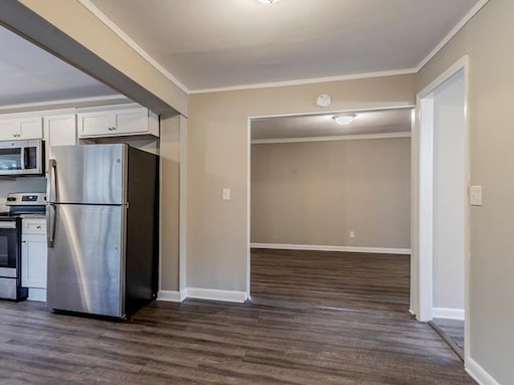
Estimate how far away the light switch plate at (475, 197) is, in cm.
202.5
